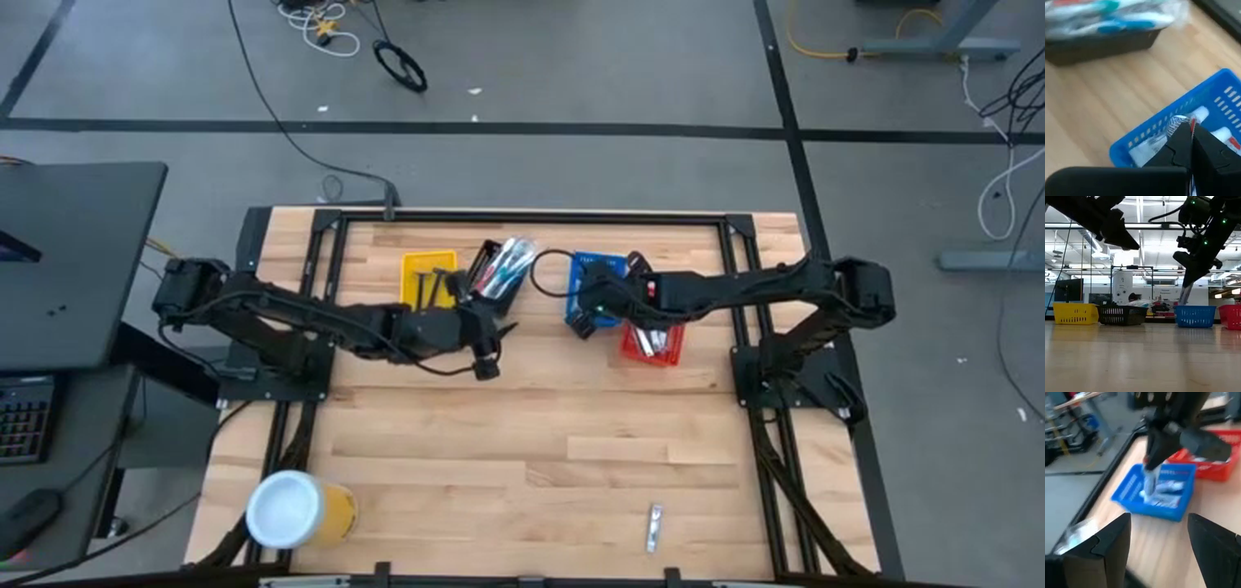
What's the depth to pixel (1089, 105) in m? 0.234 metres
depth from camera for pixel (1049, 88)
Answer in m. 0.240 metres
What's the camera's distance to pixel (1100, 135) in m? 0.221 metres
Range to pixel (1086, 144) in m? 0.216 metres
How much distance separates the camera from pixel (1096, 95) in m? 0.239 metres
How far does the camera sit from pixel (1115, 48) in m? 0.241 metres
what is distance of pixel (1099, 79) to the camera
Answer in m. 0.248 metres
